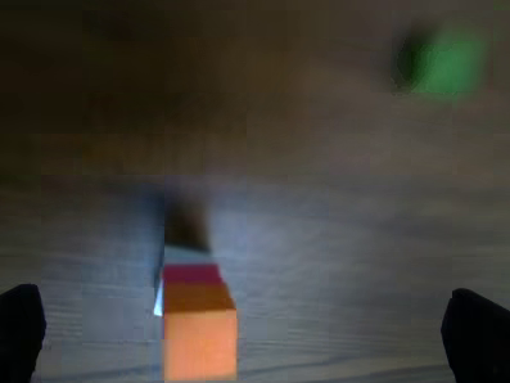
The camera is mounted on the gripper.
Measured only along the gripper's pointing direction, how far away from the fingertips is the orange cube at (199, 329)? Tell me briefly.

0.028 m in the pointing direction.

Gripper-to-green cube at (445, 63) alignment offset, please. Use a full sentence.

The move is 0.094 m to the right and 0.026 m up.

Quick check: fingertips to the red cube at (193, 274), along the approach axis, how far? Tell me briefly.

Approx. 0.066 m.

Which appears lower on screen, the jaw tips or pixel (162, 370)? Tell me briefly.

Pixel (162, 370) is lower in the picture.

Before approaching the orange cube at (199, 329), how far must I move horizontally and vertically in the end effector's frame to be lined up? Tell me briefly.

Go 0.015 m to the left and 0.038 m down.

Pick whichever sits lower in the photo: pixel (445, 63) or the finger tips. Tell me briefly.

In the photo, the finger tips appear lower than pixel (445, 63).

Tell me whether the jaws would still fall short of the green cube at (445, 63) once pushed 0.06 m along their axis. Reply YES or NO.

YES

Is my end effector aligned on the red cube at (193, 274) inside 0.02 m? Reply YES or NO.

NO

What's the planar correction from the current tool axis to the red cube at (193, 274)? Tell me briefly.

It's 0.024 m to the left and 0.049 m down.

